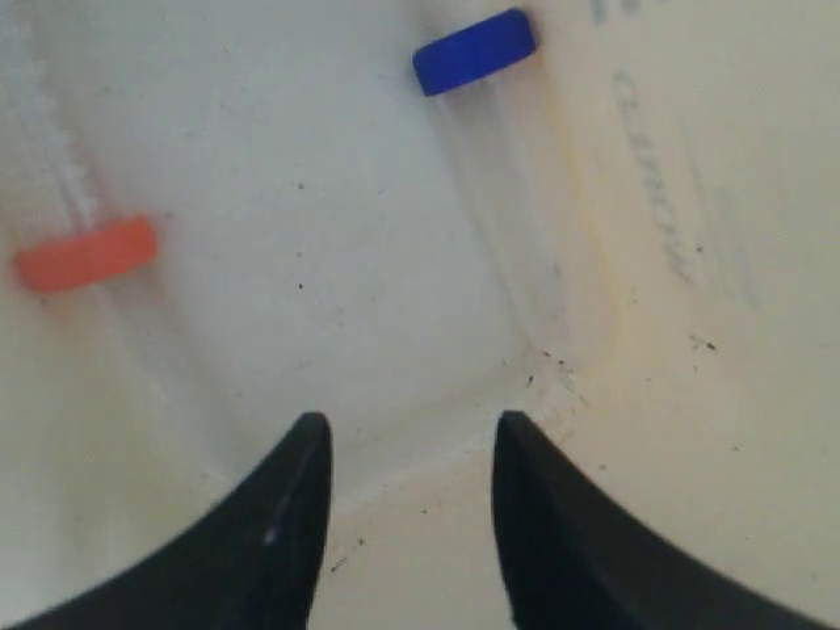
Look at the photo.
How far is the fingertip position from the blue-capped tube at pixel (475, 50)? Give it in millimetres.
113 mm
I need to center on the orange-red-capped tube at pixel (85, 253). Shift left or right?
left
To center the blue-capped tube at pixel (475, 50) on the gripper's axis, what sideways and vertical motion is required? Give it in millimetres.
right 17 mm; up 71 mm
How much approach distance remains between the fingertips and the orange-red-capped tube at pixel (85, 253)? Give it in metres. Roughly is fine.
0.08 m
